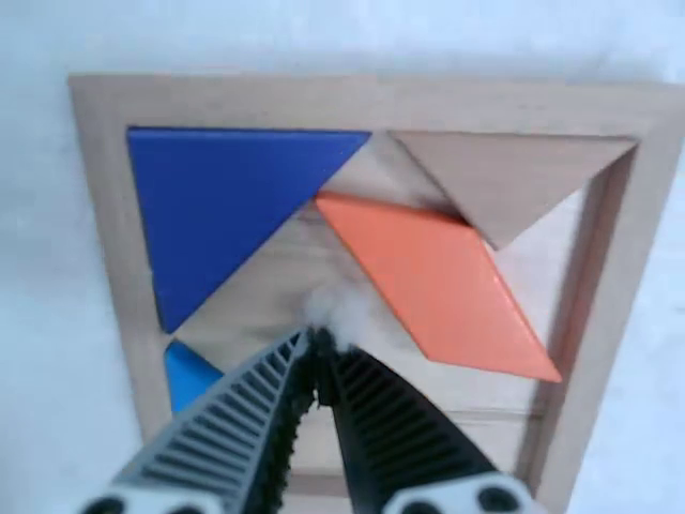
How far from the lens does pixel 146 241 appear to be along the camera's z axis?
108mm

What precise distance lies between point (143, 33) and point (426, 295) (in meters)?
0.08

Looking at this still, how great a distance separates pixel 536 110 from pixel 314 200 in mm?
49

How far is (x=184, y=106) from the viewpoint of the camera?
9.6 centimetres

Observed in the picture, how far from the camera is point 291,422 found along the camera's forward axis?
0.331 feet

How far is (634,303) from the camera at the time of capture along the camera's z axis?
0.12 metres

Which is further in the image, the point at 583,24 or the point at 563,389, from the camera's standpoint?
the point at 563,389

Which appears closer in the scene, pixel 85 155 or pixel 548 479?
pixel 85 155

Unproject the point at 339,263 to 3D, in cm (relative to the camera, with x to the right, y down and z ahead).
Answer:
(-0.1, 0.1, 11.5)

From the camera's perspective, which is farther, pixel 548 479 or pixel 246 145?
pixel 548 479

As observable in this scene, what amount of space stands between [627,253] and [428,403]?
57 mm

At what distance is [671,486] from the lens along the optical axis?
0.491ft

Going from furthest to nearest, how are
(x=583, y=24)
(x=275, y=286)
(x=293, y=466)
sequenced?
1. (x=293, y=466)
2. (x=275, y=286)
3. (x=583, y=24)

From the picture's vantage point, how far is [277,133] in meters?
0.10

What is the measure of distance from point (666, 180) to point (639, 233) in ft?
0.04

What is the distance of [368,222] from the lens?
104 millimetres

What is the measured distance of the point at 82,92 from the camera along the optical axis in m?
0.10

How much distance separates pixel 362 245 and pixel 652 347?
0.08 meters

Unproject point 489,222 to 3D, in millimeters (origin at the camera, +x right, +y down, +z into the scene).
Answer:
(32, -8, 107)

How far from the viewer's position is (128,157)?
100 mm

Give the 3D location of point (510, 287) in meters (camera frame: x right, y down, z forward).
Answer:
(0.041, 0.007, 0.119)

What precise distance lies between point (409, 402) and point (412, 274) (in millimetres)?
28

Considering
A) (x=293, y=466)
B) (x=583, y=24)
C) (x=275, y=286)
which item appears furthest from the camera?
(x=293, y=466)
